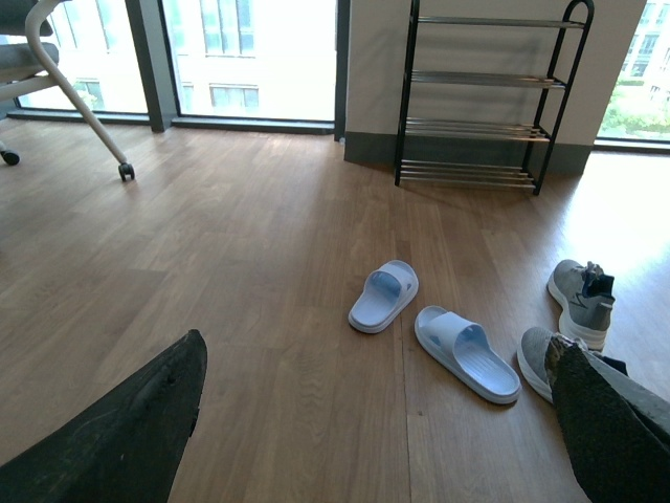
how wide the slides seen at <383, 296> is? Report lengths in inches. about 3.9 in
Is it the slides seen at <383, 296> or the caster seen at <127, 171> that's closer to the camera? the slides
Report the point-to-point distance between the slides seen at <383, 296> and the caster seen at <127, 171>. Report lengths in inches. about 44.6 in
